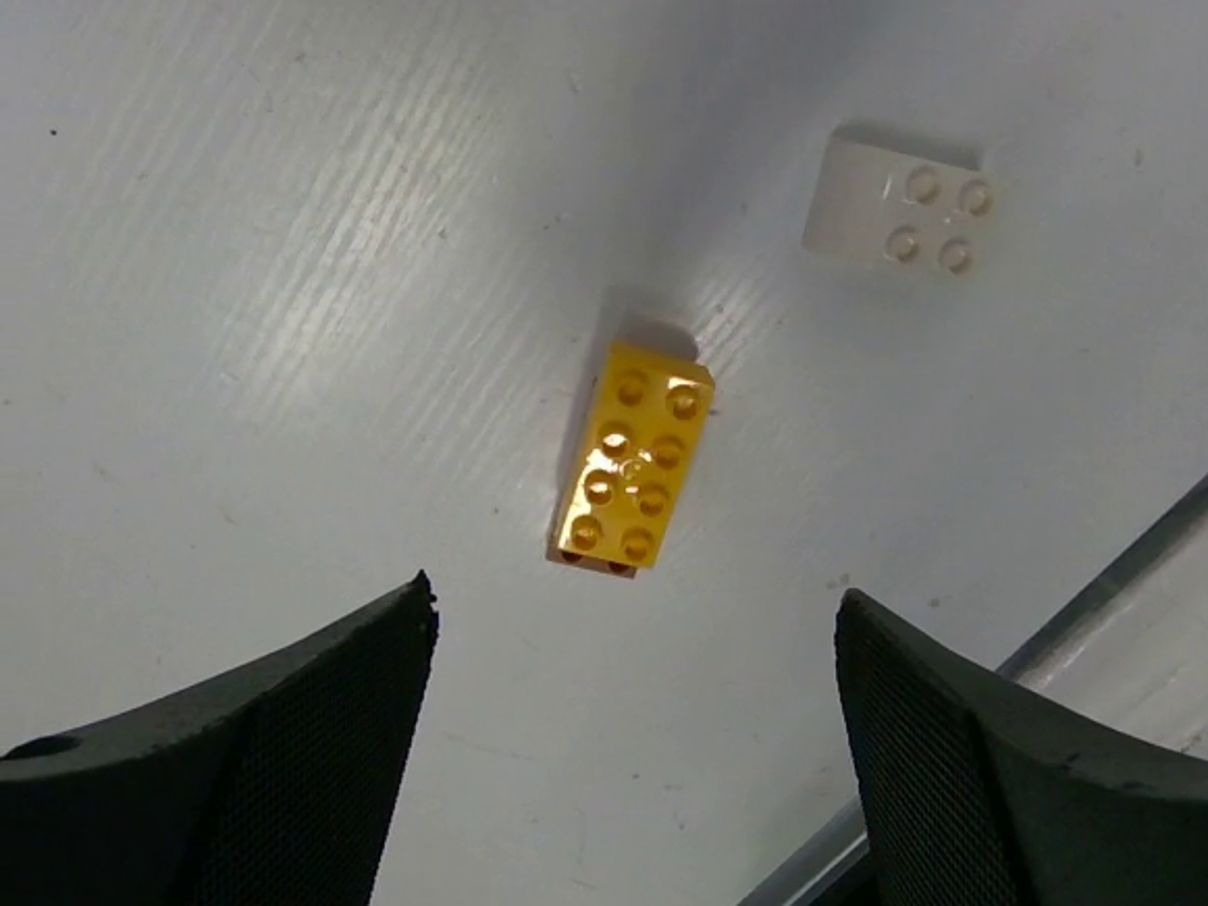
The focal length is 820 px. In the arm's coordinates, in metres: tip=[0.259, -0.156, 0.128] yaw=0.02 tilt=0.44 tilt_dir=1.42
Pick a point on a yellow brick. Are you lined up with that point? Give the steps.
Yellow brick: at (653, 395)
Where the gripper would land: (620, 426)
Gap right in the image ~ 0.010 m
Gap up in the image ~ 0.008 m
Image right, in the arm's axes = (cos(yaw), sin(yaw)) = (cos(0.02), sin(0.02)) = (1.000, 0.020)
Image up, in the arm's axes = (-sin(yaw), cos(yaw)) = (-0.020, 1.000)
Move = gap right * image right + gap up * image up = 0.010 * (1.000, 0.020) + 0.008 * (-0.020, 1.000) = (0.010, 0.008) m
Goal = tip + move = (0.259, -0.156) + (0.010, 0.008) = (0.269, -0.148) m
Length of the move = sqrt(0.010**2 + 0.008**2) = 0.013 m
Lined up (within 0.02 m)? 0.013 < 0.02, so yes
